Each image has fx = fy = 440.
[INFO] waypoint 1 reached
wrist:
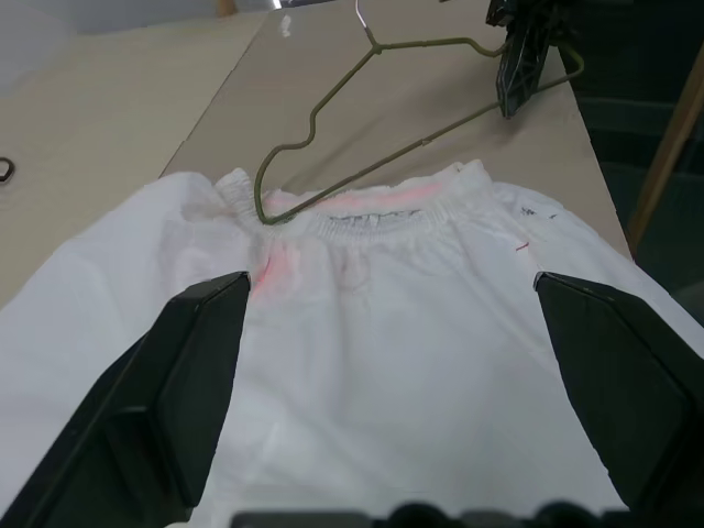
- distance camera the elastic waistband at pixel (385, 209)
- Roughly 13.0 inches
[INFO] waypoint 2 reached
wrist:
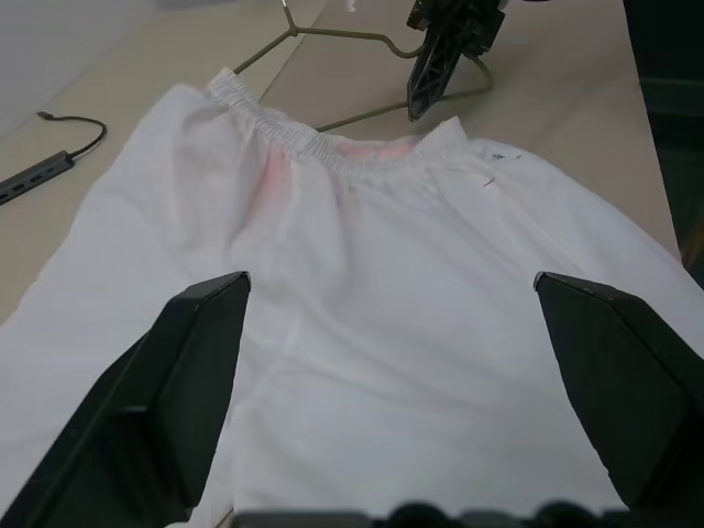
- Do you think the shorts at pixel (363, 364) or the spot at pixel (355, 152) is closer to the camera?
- The shorts at pixel (363, 364)
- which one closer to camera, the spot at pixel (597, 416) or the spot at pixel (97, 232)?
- The spot at pixel (597, 416)
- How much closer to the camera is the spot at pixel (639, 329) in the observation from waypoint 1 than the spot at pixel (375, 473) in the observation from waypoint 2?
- 5.6 inches
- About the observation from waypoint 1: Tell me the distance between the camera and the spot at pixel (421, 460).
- Roughly 8.3 inches
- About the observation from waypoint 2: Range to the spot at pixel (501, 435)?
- Roughly 8.5 inches
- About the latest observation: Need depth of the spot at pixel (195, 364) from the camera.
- Roughly 2.8 inches
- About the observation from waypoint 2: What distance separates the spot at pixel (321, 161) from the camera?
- Roughly 14.3 inches
